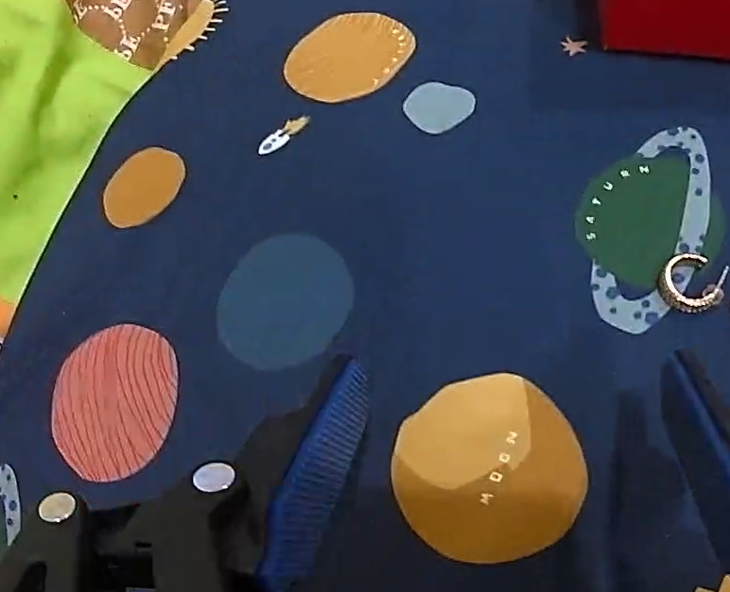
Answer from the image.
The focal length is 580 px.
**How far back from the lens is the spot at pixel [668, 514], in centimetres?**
Around 11.8 centimetres.

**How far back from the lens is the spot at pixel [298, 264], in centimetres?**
Around 17.1 centimetres.

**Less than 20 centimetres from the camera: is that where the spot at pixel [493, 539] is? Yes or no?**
Yes.

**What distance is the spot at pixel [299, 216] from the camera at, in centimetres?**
Around 17.9 centimetres.

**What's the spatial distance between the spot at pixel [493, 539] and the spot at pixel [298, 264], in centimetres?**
Around 9.3 centimetres.

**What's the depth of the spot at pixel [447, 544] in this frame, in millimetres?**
Around 127 millimetres.

